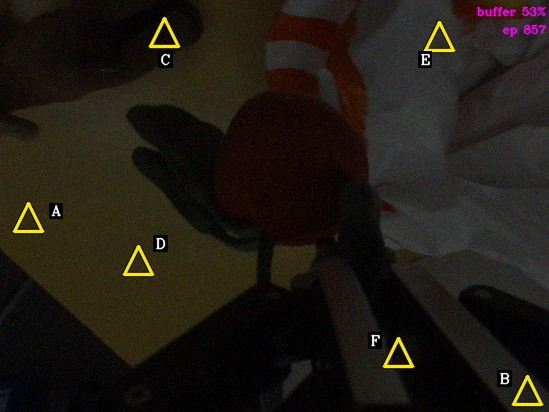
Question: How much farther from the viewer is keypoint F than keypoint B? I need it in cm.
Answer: Around 5.1 cm

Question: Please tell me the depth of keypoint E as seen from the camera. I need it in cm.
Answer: Around 25.4 cm

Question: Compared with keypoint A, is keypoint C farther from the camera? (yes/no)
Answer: No

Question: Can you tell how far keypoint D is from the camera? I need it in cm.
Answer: Around 58.4 cm

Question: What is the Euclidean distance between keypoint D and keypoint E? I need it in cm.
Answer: Around 47.4 cm

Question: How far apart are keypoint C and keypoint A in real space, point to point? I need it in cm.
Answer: Around 33.4 cm

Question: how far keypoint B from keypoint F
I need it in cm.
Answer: Around 5.3 cm

